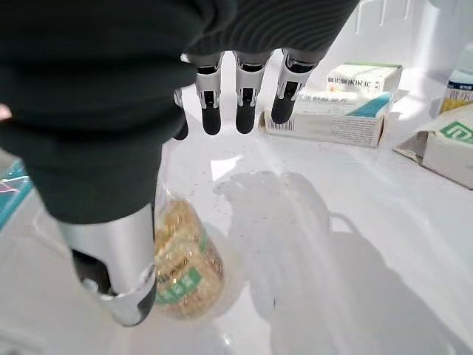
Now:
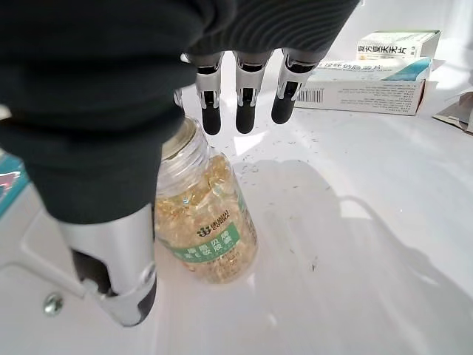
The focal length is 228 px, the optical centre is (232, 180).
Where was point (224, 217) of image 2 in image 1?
[186, 260]
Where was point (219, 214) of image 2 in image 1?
[181, 258]
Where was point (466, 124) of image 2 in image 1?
[421, 158]
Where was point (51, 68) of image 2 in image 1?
on the gripper
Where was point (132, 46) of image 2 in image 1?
on the gripper
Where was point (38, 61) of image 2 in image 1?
on the gripper
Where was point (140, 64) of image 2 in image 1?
on the gripper
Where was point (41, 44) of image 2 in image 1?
on the gripper
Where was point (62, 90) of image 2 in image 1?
on the gripper
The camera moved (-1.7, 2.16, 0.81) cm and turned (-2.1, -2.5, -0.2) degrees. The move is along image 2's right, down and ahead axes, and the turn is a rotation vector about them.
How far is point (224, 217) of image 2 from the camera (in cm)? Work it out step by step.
Match in image 1: (186, 260)
Lens distortion: small
Corrected for the turn = (186, 260) rotated by (2.1, 2.5, 0.2) degrees = (196, 250)
Disparity in y = 250 − 217 = 33 px
Pixels from centre = 250 − 180 = 70 px
Depth = (focal length × move down − pixels from centre × move ahead) / disparity = (228 × 2.16 − 70 × 0.81) / 33 = (492.48 − 56.7) / 33 = 435.78 / 33 = 13.2 cm
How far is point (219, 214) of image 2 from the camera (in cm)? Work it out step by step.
Match in image 1: (181, 258)
Lens distortion: small
Corrected for the turn = (181, 258) rotated by (2.1, 2.5, 0.2) degrees = (192, 248)
Disparity in y = 248 − 214 = 34 px
Pixels from centre = 248 − 180 = 68 px
Depth = (focal length × move down − pixels from centre × move ahead) / disparity = (228 × 2.16 − 68 × 0.81) / 34 = (492.48 − 55.08) / 34 = 437.4 / 34 = 12.9 cm
